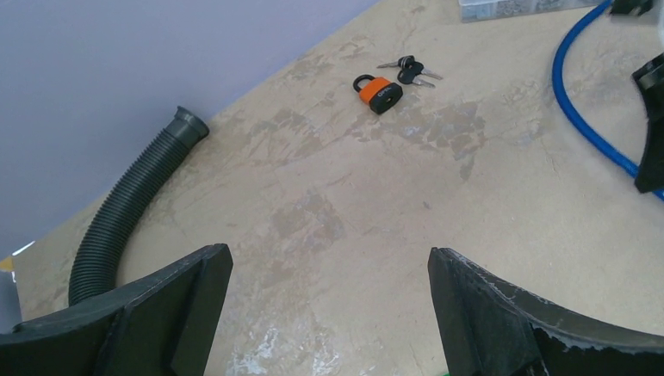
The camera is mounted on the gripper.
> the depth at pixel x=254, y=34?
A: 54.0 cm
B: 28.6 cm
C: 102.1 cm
A: 54.0 cm
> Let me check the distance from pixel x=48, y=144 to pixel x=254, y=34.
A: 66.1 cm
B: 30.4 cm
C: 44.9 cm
B: 30.4 cm
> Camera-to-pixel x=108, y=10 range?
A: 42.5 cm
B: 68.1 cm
A: 42.5 cm
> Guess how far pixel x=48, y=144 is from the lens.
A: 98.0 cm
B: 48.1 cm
B: 48.1 cm
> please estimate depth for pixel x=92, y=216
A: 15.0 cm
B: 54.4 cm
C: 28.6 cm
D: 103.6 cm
B: 54.4 cm
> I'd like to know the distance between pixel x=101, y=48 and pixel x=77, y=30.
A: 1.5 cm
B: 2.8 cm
B: 2.8 cm
